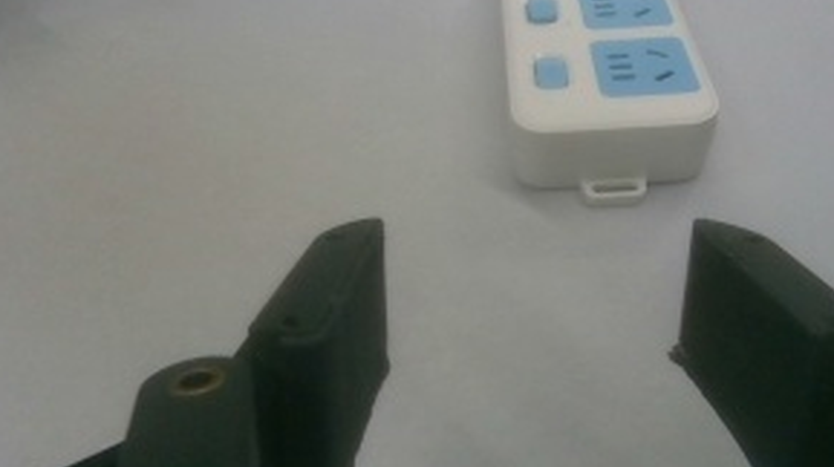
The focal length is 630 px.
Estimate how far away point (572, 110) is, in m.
0.213
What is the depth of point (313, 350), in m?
0.069
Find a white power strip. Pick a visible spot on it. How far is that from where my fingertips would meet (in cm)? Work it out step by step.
Where the fingertips would meet: pixel (530, 258), depth: about 11.2 cm
White power strip: pixel (610, 93), depth: about 21.7 cm
Forward = object depth - fingertip depth = 21.7 - 11.2 = 10.5 cm
Right of the fingertips: about 3.6 cm
Down from the fingertips: about -5.1 cm
Straight-line distance = sqrt(forward^2 + right^2 + down^2) = sqrt(10.5^2 + 3.6^2 + (-5.1)^2) = 12.2 cm
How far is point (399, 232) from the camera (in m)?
0.222
